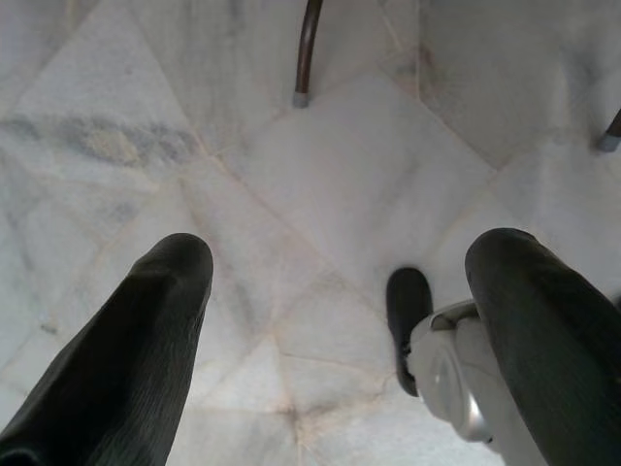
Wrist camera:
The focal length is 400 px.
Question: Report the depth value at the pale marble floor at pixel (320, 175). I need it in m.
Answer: Looks like 0.614m.

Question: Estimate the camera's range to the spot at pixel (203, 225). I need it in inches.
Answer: I'd say 24.9in.

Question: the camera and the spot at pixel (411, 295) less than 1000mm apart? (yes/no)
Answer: Yes

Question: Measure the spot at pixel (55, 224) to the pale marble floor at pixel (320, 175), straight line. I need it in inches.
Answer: roughly 18.0in

